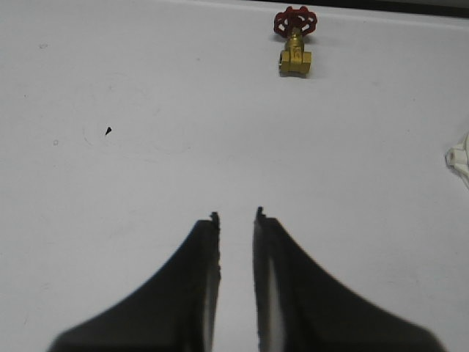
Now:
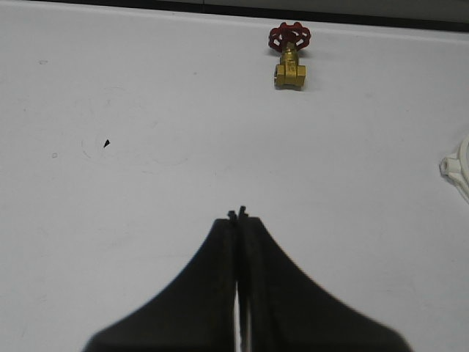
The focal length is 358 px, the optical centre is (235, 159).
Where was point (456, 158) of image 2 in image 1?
[462, 148]
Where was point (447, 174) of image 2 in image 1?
[453, 165]
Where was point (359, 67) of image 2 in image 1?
[366, 54]
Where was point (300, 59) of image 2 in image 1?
[306, 45]
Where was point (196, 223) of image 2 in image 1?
[198, 212]
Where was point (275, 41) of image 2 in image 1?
[280, 26]
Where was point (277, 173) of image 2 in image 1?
[280, 163]
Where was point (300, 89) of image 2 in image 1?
[305, 76]
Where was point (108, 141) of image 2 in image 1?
[109, 129]
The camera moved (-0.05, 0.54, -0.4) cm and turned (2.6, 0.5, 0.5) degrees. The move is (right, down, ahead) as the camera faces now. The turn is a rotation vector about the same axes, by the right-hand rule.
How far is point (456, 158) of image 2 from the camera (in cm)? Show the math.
Match in image 1: (462, 148)
Lens distortion: small
Without the rotation = (462, 148) rotated by (-2.6, -0.5, -0.5) degrees = (458, 162)
Shift in y = 162 - 158 = 4 px, too small to triangulate
Depth: about 38.4 cm
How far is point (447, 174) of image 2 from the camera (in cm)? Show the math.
Match in image 1: (453, 165)
Lens distortion: small
Without the rotation = (453, 165) rotated by (-2.6, -0.5, -0.5) degrees = (449, 179)
Shift in y = 179 - 174 = 5 px, too small to triangulate
Depth: about 37.5 cm
